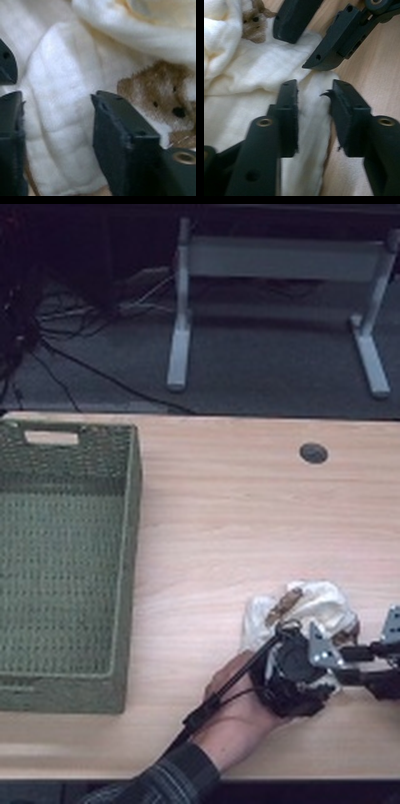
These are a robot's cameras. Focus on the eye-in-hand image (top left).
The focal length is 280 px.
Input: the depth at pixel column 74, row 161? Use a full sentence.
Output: Pixel column 74, row 161 appears at a camera distance of 9.7 centimeters.
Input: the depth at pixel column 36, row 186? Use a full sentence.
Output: Pixel column 36, row 186 appears at a camera distance of 10.3 centimeters.
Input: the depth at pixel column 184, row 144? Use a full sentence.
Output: Pixel column 184, row 144 appears at a camera distance of 11.8 centimeters.
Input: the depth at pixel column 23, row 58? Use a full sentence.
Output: Pixel column 23, row 58 appears at a camera distance of 12.8 centimeters.
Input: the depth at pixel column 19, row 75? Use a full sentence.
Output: Pixel column 19, row 75 appears at a camera distance of 12.2 centimeters.
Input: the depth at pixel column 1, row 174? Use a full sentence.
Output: Pixel column 1, row 174 appears at a camera distance of 6.5 centimeters.
